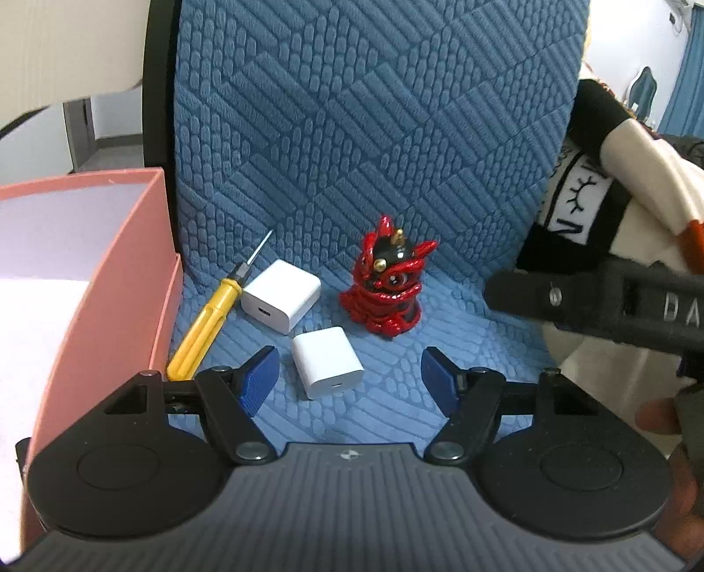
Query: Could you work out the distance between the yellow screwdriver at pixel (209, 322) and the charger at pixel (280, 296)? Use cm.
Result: The distance separating the yellow screwdriver at pixel (209, 322) and the charger at pixel (280, 296) is roughly 6 cm.
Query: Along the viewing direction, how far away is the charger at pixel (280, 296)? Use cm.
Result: The charger at pixel (280, 296) is at a depth of 27 cm.
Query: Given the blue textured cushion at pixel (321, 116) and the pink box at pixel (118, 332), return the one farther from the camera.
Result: Of the two, the blue textured cushion at pixel (321, 116) and the pink box at pixel (118, 332), the farther is the blue textured cushion.
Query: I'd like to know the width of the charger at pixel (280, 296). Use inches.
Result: The width of the charger at pixel (280, 296) is 2 in.
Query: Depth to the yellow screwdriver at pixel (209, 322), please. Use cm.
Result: In camera coordinates, the yellow screwdriver at pixel (209, 322) has a depth of 23 cm.
